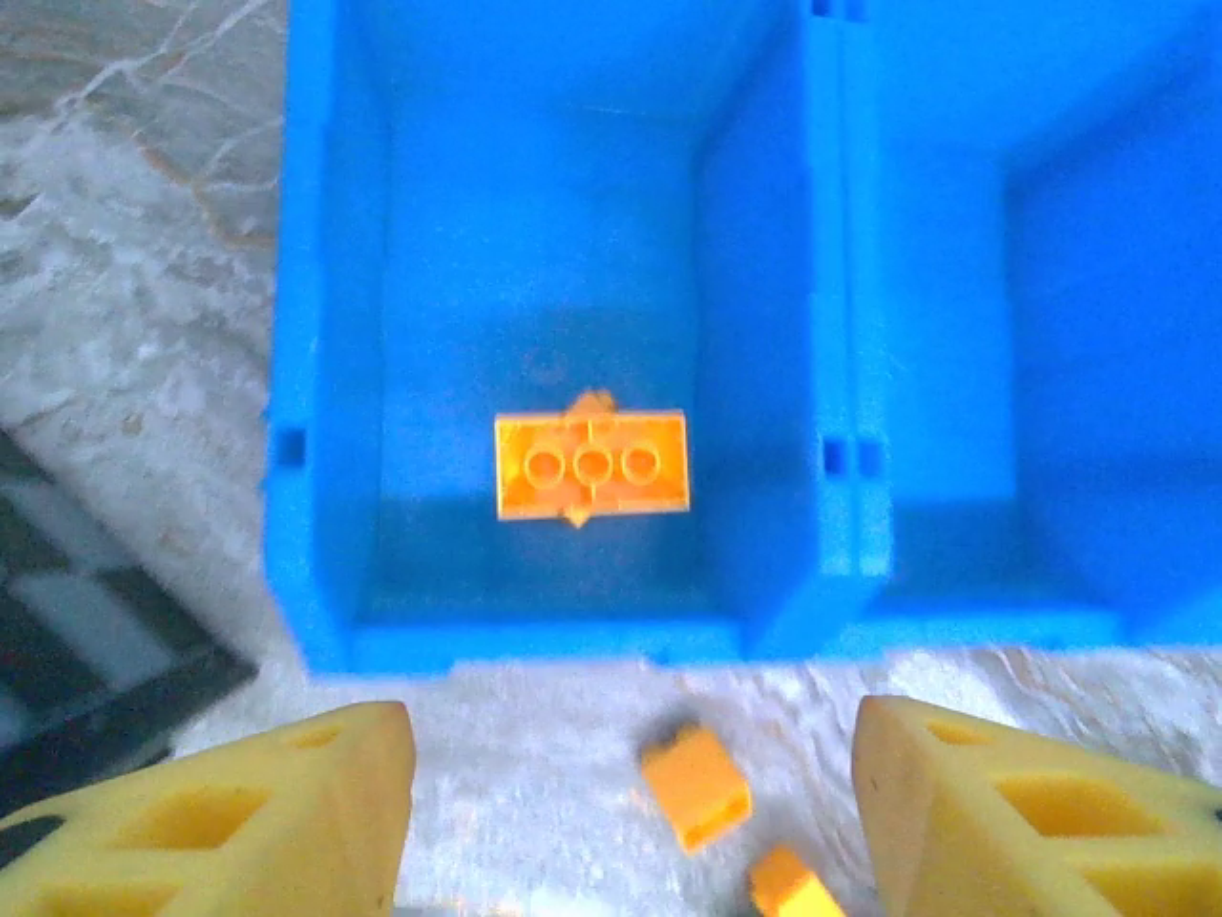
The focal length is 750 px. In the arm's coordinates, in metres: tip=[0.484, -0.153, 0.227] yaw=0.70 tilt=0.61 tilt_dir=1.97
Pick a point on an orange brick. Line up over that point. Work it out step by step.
Orange brick: pixel (590, 467)
Where the gripper would land: (534, 627)
Gap right in the picture ≈ 0.018 m
Gap up in the picture ≈ 0.052 m
Picture right, in the arm's axes = (cos(yaw), sin(yaw)) = (cos(0.70), sin(0.70)) = (0.765, 0.644)
Picture up, in the arm's axes = (-sin(yaw), cos(yaw)) = (-0.644, 0.765)
Move = gap right × picture right + gap up × picture up = 0.018 × (0.765, 0.644) + 0.052 × (-0.644, 0.765) = (-0.020, 0.051) m
Target = tip + move = (0.484, -0.153) + (-0.020, 0.051) = (0.464, -0.102) m
Distance to move = √((-0.020)² + 0.051²) = 0.055 m
Already lined up (within 0.02 m)? 0.055 ≥ 0.02, so no
